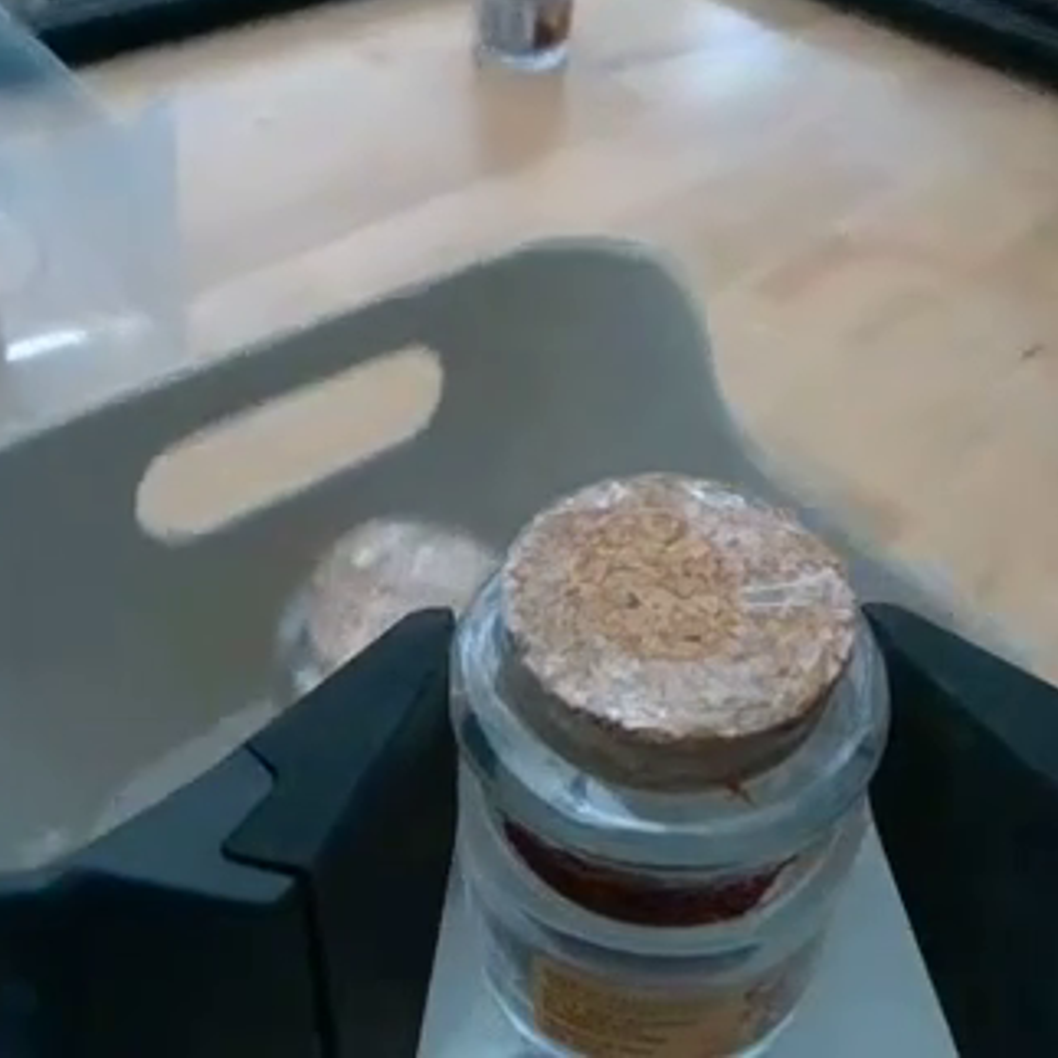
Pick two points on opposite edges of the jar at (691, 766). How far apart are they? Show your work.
True size ≈ 3.4 cm
Endpoints: (463, 766), (876, 766)
Size in the image = 876 − 463 = 413 px
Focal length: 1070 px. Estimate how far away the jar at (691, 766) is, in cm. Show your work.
Distance = focal length × true size / size in the image = 1070 × 3.4 / 413 = 8.8 cm
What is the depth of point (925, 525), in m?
0.264
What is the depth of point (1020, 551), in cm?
26.1
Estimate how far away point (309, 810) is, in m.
0.064
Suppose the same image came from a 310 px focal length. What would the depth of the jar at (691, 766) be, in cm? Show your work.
Distance = focal length × true size / size in the image = 310 × 3.4 / 413 = 2.6 cm
